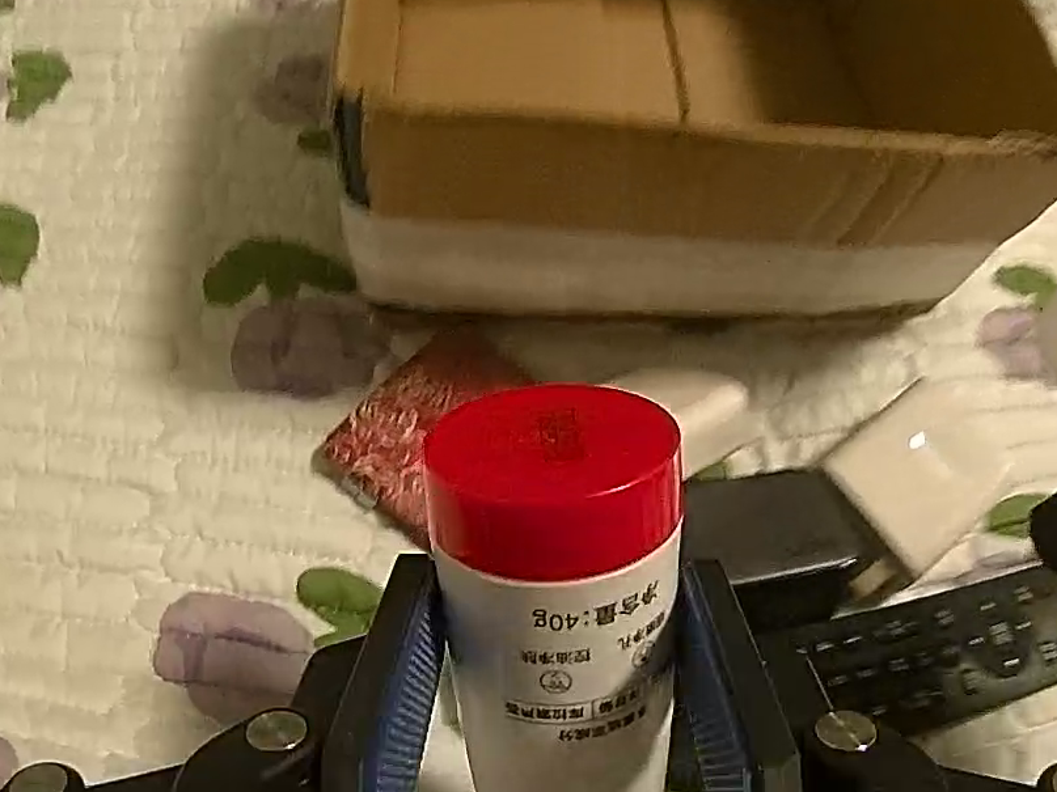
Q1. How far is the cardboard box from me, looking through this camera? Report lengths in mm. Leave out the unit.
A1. 330

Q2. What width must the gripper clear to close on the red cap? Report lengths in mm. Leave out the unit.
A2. 31

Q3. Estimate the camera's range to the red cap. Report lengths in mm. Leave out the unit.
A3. 94

